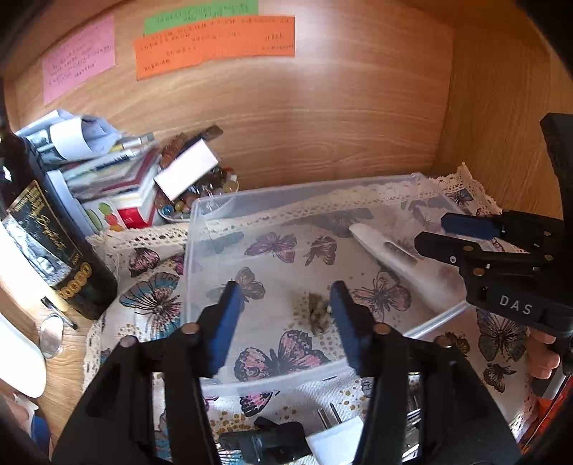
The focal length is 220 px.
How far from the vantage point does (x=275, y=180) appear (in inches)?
13.23

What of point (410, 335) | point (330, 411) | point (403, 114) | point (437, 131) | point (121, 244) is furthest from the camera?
point (437, 131)

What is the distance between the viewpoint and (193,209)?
0.176 meters

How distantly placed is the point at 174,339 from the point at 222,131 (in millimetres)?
270

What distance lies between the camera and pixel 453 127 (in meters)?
0.299

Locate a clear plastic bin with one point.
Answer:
[201,215]

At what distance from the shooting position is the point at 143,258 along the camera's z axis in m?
0.206

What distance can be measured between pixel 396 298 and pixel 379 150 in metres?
0.269

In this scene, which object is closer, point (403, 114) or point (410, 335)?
point (410, 335)

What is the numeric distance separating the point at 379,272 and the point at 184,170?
23.5 cm

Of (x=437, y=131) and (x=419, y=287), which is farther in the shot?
(x=437, y=131)

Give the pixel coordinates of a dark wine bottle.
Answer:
(47, 229)

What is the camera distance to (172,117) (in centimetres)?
23.2

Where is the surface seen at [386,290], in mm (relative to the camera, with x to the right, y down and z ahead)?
(99, 59, 194)

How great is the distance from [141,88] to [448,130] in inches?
20.64

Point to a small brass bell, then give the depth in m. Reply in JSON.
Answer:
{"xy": [319, 311], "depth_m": 0.182}

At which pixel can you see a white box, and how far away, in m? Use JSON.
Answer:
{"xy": [186, 168], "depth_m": 0.214}

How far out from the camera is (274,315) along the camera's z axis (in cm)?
18.0

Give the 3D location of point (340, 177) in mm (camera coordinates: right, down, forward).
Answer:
(92, -92, 362)

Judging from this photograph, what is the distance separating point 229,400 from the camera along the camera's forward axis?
0.123 meters

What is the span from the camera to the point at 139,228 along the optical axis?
0.667 feet
